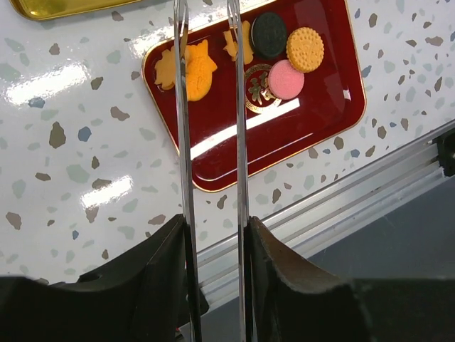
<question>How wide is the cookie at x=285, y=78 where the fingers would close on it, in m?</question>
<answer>Approx. 0.044 m</answer>
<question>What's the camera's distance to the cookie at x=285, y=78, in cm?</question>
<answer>Approx. 31.8 cm</answer>
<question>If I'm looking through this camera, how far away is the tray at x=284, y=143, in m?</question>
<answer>Approx. 0.349 m</answer>
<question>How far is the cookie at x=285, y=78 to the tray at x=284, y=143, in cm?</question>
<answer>Approx. 7.8 cm</answer>
